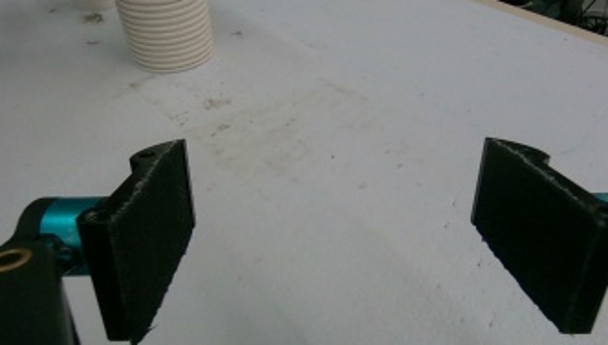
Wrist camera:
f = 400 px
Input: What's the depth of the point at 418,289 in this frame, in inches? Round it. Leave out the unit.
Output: 8
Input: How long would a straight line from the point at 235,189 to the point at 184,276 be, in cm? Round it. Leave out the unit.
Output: 6
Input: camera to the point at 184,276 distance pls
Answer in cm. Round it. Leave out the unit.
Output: 20
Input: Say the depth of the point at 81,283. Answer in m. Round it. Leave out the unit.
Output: 0.20
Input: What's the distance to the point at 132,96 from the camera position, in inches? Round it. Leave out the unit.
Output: 12
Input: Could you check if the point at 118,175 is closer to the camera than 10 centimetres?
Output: no
